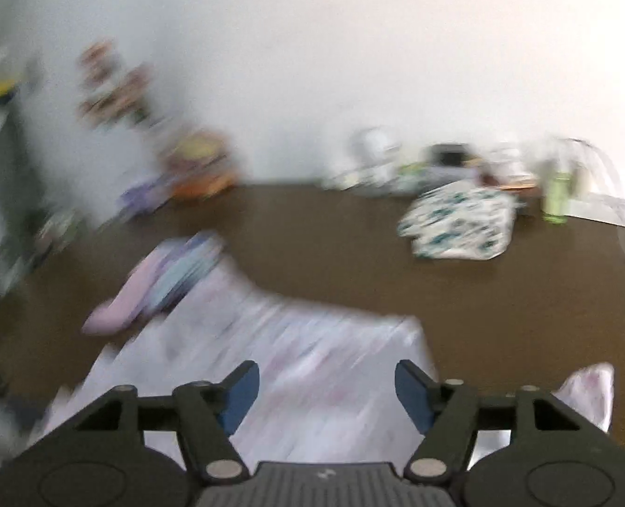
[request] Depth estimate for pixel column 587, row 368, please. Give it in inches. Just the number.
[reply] 9.3
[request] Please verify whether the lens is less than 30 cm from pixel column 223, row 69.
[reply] Nope.
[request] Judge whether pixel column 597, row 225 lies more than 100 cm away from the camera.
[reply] Nope.
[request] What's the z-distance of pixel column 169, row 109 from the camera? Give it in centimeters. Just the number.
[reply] 104.1
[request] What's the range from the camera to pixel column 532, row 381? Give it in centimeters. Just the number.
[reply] 24.9
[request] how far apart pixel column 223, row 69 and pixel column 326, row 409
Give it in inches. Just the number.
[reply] 35.1
